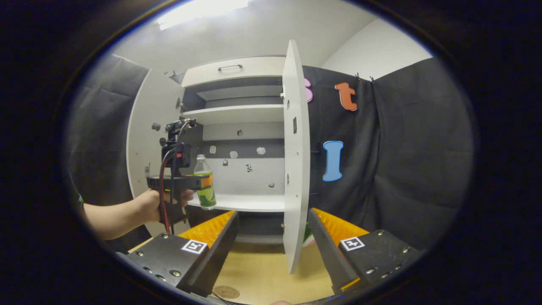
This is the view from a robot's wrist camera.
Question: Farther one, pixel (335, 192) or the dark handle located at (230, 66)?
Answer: pixel (335, 192)

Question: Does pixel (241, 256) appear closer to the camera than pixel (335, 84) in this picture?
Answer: yes

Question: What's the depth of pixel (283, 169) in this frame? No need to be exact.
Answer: 0.76 m

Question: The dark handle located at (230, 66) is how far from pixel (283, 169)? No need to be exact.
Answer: 0.67 m

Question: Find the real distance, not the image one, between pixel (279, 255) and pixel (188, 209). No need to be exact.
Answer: 0.53 m

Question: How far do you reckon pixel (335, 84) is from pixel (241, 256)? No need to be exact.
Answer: 1.41 m

